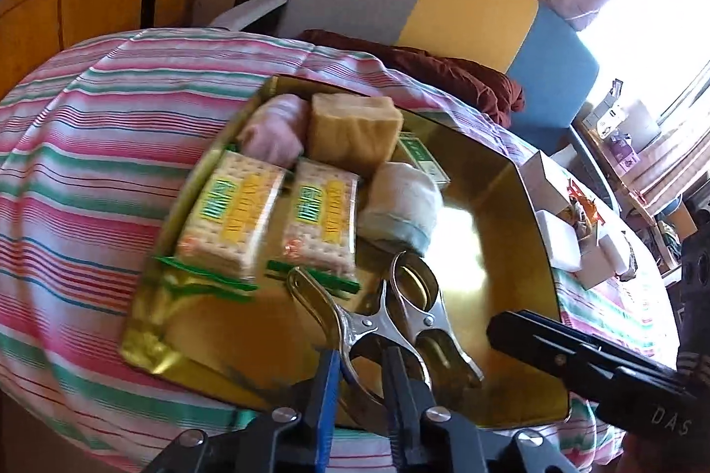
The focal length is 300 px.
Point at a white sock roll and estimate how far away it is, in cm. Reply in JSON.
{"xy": [401, 206], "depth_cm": 21.3}
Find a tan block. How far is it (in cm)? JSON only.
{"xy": [354, 133], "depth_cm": 22.0}
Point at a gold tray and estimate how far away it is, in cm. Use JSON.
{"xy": [494, 296], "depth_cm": 25.7}
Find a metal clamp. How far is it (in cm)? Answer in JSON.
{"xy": [339, 316], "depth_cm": 14.5}
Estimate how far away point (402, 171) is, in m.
0.228
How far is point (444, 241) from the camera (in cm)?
26.5
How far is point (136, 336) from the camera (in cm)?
13.5
